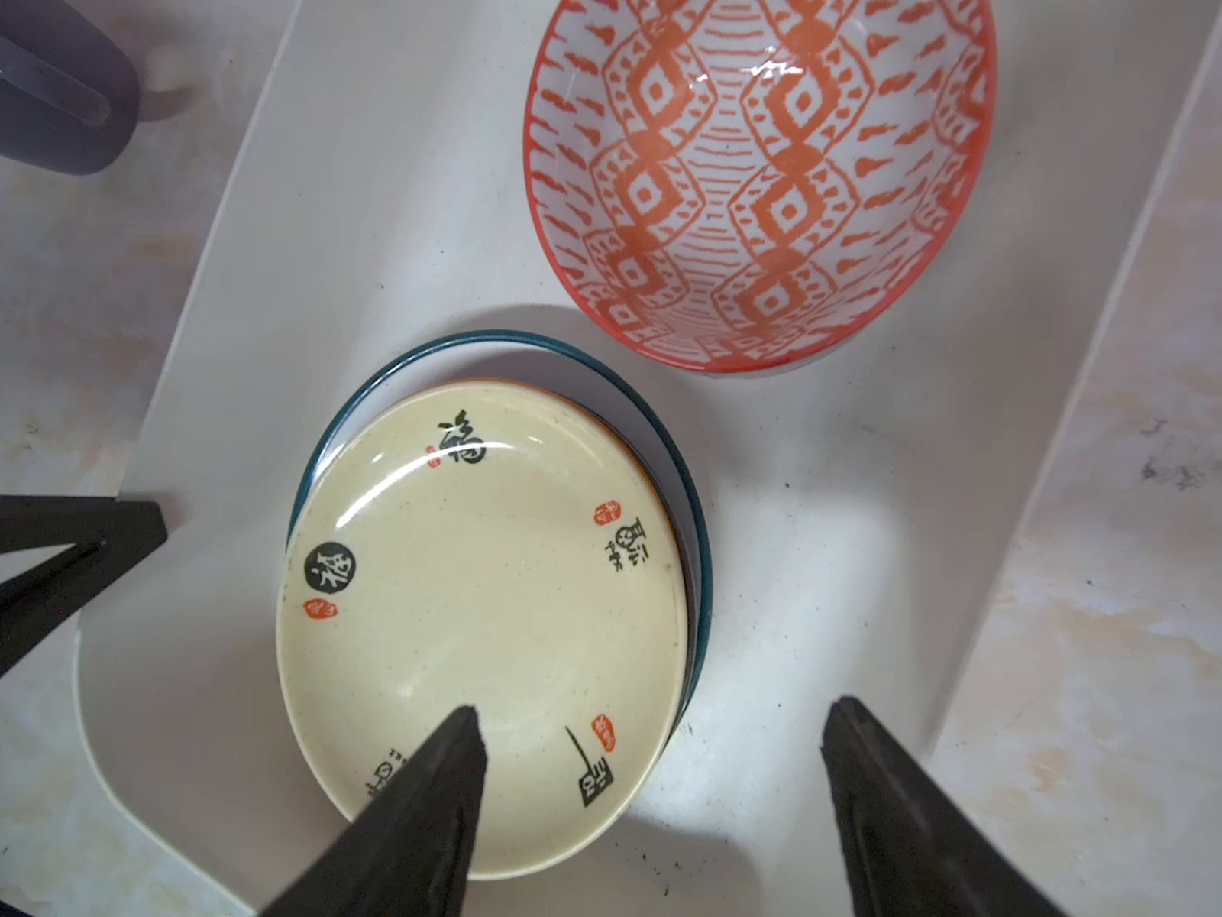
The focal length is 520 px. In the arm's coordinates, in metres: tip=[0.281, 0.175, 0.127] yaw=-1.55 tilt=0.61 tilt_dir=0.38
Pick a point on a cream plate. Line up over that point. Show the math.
Cream plate: pixel (483, 581)
Spot straight below the gripper: (719, 603)
Error right in the picture ≈ -0.085 m
Error up in the picture ≈ 0.011 m
Picture right, in the arm's axes = (cos(yaw), sin(yaw)) = (cos(-1.55), sin(-1.55)) = (0.021, -1.000)
Picture up, in the arm's axes = (-sin(yaw), cos(yaw)) = (1.000, 0.021)
Move = error right * picture right + error up * picture up = -0.085 * (0.021, -1.000) + 0.011 * (1.000, 0.021) = (0.009, 0.085) m
Goal = tip + move = (0.281, 0.175) + (0.009, 0.085) = (0.290, 0.260) m
Length of the move = sqrt(0.009^2 + 0.085^2) = 0.085 m
Lined up to begin with (within 0.02 m)? 0.085 >= 0.02, so no
